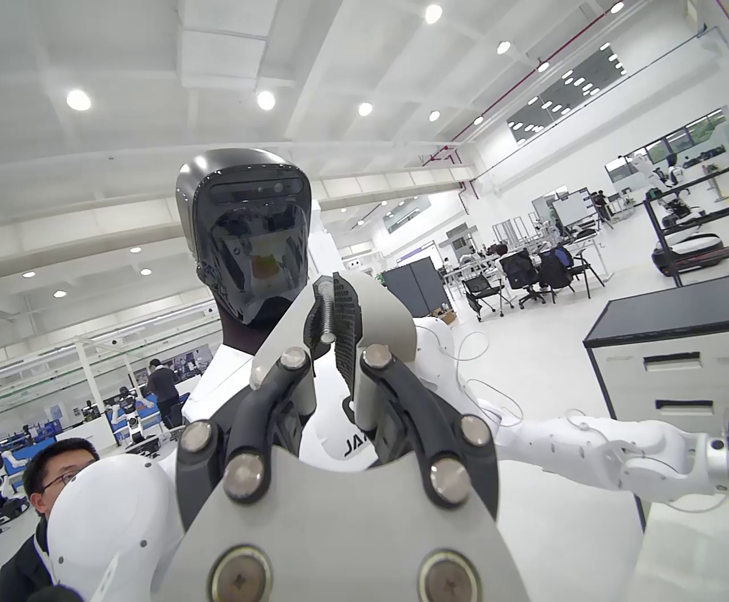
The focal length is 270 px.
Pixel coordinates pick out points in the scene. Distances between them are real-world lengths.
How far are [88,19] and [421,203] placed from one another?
5794 mm

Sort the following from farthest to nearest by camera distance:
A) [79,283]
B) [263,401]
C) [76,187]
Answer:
[79,283]
[76,187]
[263,401]

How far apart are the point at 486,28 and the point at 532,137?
2.219m

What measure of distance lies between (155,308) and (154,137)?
3299 mm

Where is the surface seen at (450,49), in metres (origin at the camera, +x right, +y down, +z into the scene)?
(1.532, -3.538, 3.821)

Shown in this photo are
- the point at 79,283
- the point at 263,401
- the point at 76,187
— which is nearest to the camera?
the point at 263,401

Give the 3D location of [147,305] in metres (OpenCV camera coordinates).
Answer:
(-3.979, 0.332, 5.364)

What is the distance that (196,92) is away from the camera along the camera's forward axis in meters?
3.175

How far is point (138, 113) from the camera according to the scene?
122.60 inches

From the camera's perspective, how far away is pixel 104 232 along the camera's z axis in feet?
12.462

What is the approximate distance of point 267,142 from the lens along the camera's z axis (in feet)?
14.068

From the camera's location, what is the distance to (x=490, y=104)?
17.408ft

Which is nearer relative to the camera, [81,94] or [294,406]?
[294,406]

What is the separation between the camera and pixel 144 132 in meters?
3.370

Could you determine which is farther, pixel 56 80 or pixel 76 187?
pixel 76 187

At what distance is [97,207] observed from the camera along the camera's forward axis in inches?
152.91

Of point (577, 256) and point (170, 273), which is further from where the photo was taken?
point (170, 273)

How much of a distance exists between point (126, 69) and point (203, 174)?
3.812 meters

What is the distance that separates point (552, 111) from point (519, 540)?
644.8 centimetres

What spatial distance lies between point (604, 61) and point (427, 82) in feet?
9.640

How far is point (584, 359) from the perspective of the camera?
198.4 cm

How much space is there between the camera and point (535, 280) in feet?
8.800

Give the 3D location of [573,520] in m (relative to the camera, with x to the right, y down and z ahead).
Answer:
(0.874, 0.894, 0.934)
